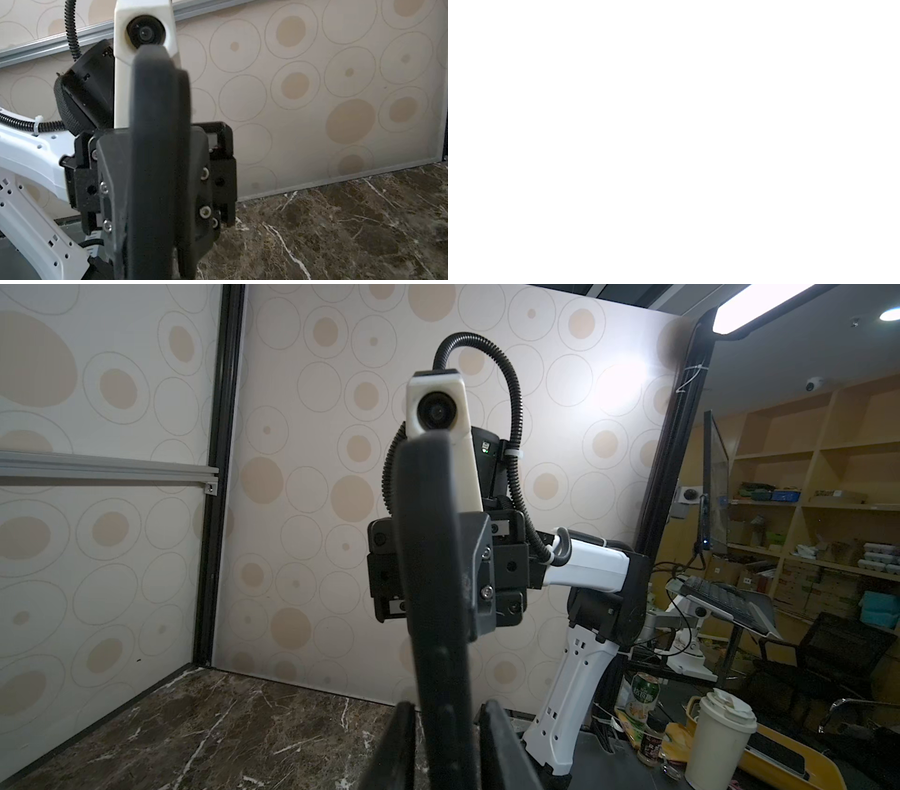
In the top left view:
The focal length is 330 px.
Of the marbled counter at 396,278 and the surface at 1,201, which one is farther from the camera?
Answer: marbled counter at 396,278
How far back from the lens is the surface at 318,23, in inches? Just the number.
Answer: 27
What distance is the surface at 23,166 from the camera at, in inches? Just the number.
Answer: 13
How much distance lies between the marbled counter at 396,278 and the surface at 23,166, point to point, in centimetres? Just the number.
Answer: 58
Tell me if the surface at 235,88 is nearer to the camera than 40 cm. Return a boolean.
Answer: false
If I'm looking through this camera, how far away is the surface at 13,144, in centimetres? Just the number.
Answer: 32
